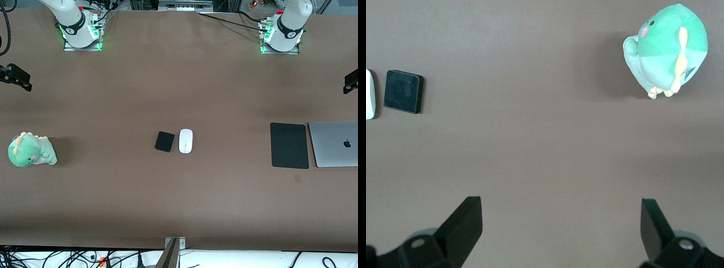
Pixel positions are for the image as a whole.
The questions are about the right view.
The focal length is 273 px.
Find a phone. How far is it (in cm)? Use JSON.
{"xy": [403, 91], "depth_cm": 57.9}
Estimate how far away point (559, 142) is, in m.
0.597
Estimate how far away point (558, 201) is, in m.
0.618
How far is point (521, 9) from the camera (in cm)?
55.8
